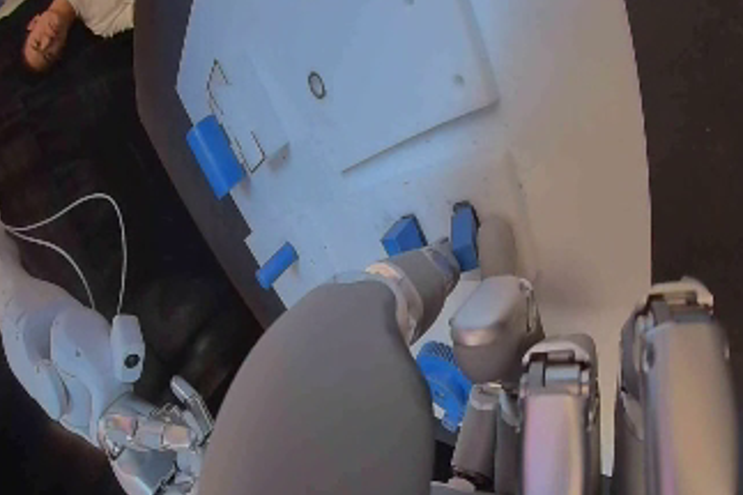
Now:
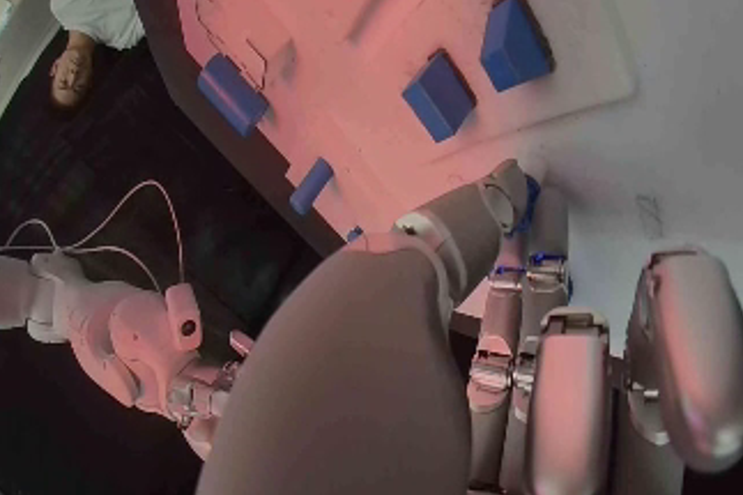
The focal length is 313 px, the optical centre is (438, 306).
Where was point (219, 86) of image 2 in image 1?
[207, 147]
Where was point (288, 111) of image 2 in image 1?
[264, 191]
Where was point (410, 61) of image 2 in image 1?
[387, 211]
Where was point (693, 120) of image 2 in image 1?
[573, 298]
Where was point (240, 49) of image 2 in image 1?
[237, 127]
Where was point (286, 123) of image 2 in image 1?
[259, 199]
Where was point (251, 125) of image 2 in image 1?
[227, 191]
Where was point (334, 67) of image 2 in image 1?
[321, 183]
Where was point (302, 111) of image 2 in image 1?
[279, 198]
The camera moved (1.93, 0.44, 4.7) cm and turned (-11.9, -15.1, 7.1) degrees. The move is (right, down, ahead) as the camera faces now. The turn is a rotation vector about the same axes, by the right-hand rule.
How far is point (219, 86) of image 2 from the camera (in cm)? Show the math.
Match in image 1: (207, 147)
Lens distortion: too large to triangulate
Depth by eye ~ 19.0 cm
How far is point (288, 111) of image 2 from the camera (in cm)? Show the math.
Match in image 1: (264, 191)
Lens distortion: too large to triangulate
Depth by eye ~ 21.4 cm
